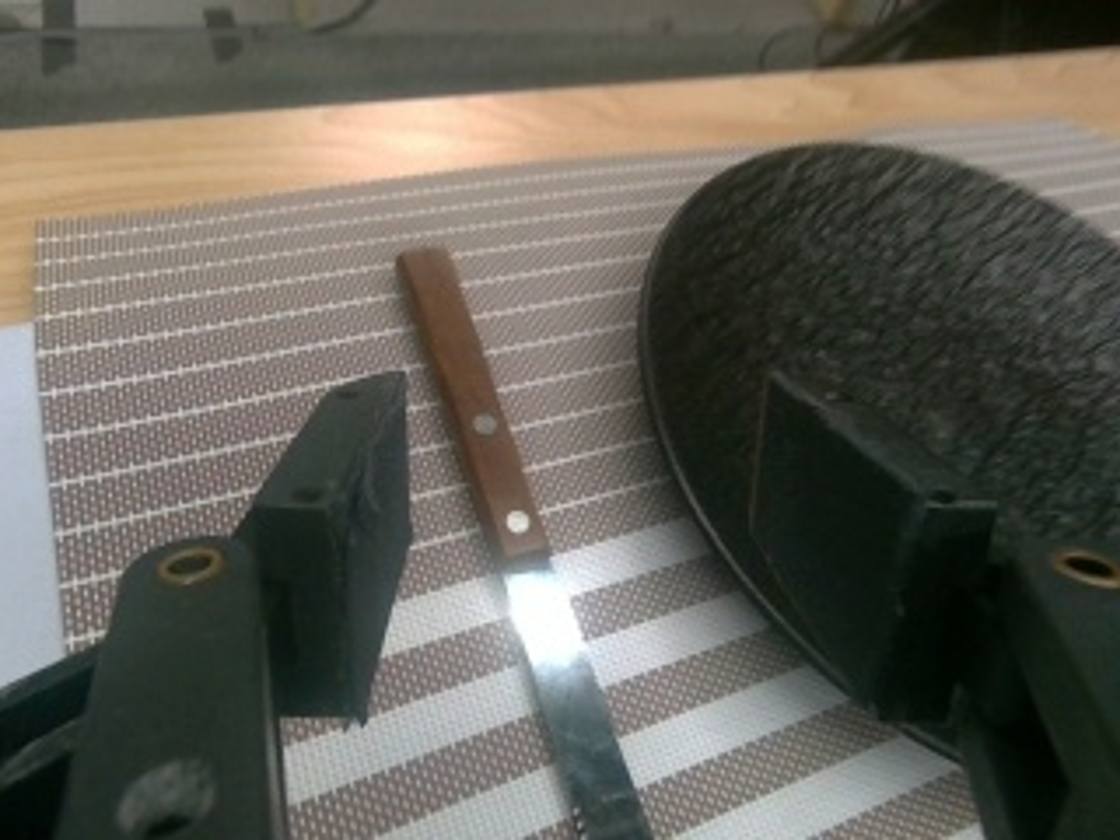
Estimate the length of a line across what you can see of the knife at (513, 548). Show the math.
True size ≈ 1.4 cm
Opposite edges: (494, 555), (547, 537)
Size in the image = √((547 − 494)² + (555 − 537)²) = 56 px
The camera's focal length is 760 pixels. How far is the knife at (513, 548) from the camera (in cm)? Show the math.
Depth = focal length × true size ÷ size in the image = 760 × 1.4 ÷ 56 = 19.0 cm
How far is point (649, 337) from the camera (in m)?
0.21
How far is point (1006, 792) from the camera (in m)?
0.06
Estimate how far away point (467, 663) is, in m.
0.18
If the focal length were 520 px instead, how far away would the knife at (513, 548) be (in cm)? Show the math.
Depth = focal length × true size ÷ size in the image = 520 × 1.4 ÷ 56 = 13.0 cm
